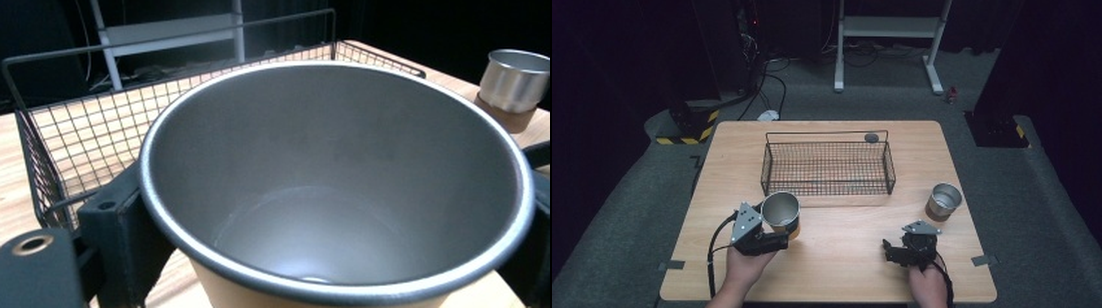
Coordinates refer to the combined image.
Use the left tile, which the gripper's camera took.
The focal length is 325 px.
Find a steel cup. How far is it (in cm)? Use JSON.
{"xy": [337, 186], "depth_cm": 12.1}
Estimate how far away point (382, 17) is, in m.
1.52
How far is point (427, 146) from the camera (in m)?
0.09
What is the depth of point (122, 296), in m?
0.07
